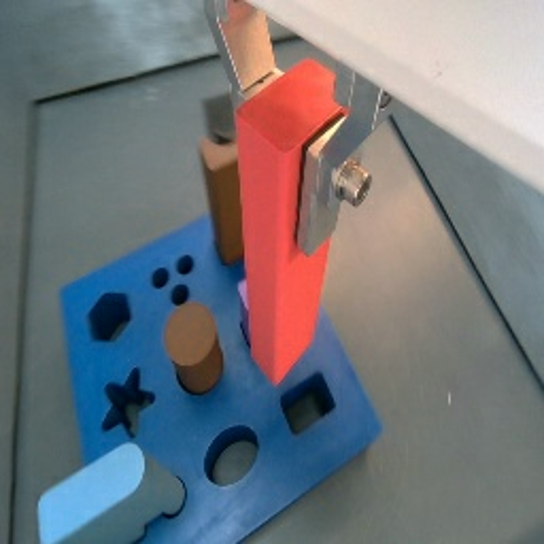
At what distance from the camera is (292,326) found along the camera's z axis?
7.83 inches

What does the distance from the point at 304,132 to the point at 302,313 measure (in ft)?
0.309

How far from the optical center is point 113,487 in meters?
0.168

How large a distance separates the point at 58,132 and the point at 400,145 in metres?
0.510

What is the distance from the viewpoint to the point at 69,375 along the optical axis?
0.347 meters

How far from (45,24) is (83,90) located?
0.081 m

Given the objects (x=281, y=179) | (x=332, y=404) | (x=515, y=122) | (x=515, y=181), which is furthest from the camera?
(x=515, y=181)

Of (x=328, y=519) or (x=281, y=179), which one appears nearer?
(x=281, y=179)

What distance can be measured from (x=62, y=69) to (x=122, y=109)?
10.4cm

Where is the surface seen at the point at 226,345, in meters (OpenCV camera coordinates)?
(-0.036, 0.049, 0.308)

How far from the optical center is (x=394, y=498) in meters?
0.300

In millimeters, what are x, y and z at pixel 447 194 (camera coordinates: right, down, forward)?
(236, -78, 429)

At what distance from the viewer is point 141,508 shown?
0.196 metres

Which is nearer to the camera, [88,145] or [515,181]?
[515,181]

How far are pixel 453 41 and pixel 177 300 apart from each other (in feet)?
1.002

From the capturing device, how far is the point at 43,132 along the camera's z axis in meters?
0.497

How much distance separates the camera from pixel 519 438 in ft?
1.051

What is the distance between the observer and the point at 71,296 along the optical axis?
1.075ft

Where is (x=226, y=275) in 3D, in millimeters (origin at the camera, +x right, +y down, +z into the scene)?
(-40, 1, 338)

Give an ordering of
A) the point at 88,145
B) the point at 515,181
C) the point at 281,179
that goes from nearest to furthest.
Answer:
the point at 281,179 → the point at 515,181 → the point at 88,145

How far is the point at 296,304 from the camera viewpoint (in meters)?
0.188

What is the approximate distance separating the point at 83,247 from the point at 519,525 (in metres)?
0.504

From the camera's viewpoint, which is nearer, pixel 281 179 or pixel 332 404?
pixel 281 179
